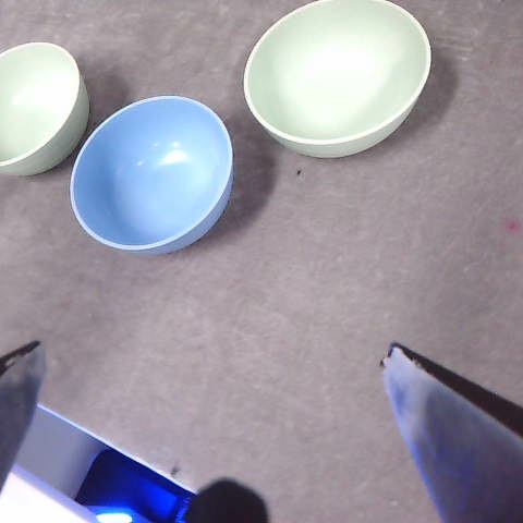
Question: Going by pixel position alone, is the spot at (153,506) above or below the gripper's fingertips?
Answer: Below.

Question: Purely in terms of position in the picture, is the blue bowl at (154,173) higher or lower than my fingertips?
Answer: Higher.

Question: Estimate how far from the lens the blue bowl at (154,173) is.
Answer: 44.1 centimeters.

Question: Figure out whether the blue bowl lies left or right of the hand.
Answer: Left.

